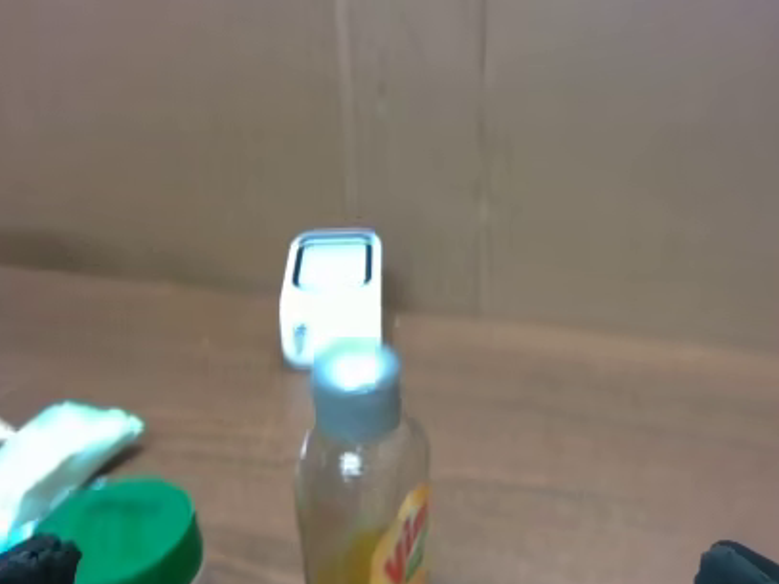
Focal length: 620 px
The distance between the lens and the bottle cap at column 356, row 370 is 8 inches.
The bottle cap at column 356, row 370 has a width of 1 inch.
